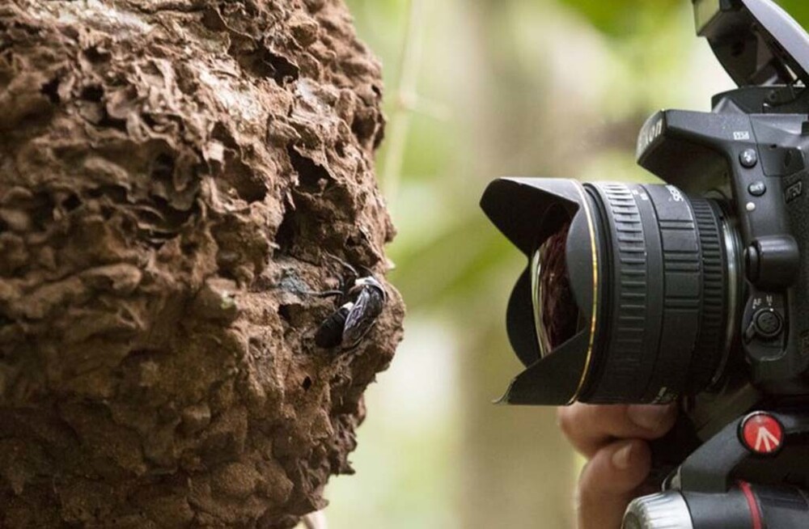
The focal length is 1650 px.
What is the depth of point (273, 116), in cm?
55.4
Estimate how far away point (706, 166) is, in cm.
62.5
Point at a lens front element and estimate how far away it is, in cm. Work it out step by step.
Location: (553, 294)
Edge pixels: (553, 234), (553, 349)
Span in the image = 349 − 234 = 115 px
True span ≈ 4.2 cm
Distance from the camera = focal length × true span ÷ span in the image = 1650 × 4.2 ÷ 115 = 60.3 cm
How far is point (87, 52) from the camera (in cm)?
51.6
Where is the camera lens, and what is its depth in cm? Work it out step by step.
Location: (618, 290)
Edge pixels: (482, 203), (727, 351)
Span in the image = √((727 − 482)² + (351 − 203)²) = 286 px
True span ≈ 10.3 cm
Distance from the camera = focal length × true span ÷ span in the image = 1650 × 10.3 ÷ 286 = 59.4 cm
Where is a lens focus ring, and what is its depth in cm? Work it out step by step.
Location: (625, 301)
Edge pixels: (625, 186), (625, 399)
Span in the image = 399 − 186 = 213 px
True span ≈ 7.6 cm
Distance from the camera = focal length × true span ÷ span in the image = 1650 × 7.6 ÷ 213 = 58.9 cm
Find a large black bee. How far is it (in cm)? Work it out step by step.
Location: (352, 312)
Edge pixels: (329, 348), (374, 277)
Span in the image = √((374 − 329)² + (348 − 277)²) = 84 px
True span ≈ 2.8 cm
Distance from the camera = focal length × true span ÷ span in the image = 1650 × 2.8 ÷ 84 = 55.0 cm
